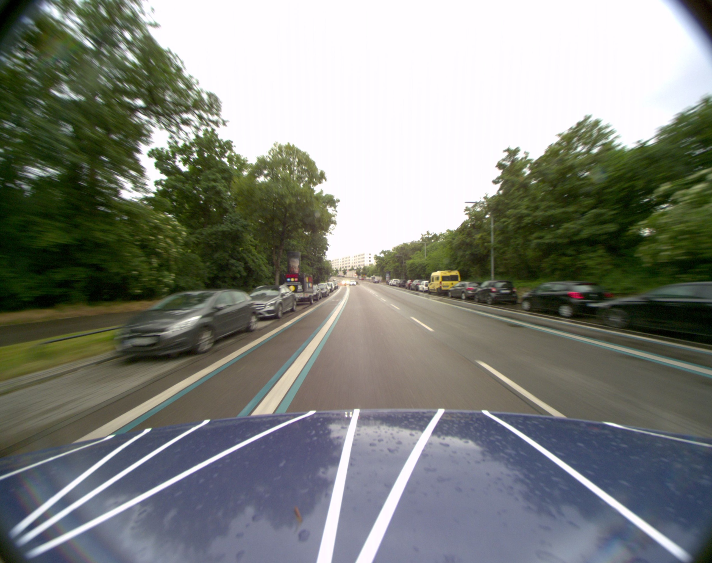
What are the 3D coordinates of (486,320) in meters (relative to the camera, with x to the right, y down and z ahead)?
(5.04, 1.40, 9.79)

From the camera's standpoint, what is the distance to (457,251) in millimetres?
31904

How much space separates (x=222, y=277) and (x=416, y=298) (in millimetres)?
18102

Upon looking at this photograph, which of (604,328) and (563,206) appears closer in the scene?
(604,328)

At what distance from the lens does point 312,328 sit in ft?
30.4

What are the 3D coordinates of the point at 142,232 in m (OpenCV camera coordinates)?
(-9.72, -2.33, 11.29)

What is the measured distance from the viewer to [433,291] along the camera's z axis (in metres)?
27.9

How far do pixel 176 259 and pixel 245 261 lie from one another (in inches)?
342

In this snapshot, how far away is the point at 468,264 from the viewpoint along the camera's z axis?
102 feet

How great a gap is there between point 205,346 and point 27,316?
8.63m

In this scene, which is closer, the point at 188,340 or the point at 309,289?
the point at 188,340

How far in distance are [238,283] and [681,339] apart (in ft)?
87.6

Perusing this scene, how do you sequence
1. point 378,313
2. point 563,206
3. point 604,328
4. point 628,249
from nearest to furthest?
point 604,328, point 378,313, point 628,249, point 563,206

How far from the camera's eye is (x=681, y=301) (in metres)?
6.18

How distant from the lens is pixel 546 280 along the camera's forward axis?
16787 millimetres

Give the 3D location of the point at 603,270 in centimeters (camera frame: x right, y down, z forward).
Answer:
(1449, -81, 1474)

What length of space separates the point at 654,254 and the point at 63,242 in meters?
22.9

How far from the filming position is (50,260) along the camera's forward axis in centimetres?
1048

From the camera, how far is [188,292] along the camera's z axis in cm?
1850

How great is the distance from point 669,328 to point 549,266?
34.7 feet

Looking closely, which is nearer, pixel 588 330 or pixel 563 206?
pixel 588 330

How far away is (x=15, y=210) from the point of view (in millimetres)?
9948

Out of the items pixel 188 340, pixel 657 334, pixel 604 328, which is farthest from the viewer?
pixel 604 328
